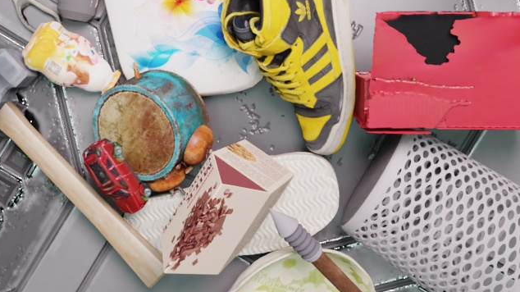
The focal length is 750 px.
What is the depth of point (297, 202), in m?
0.860
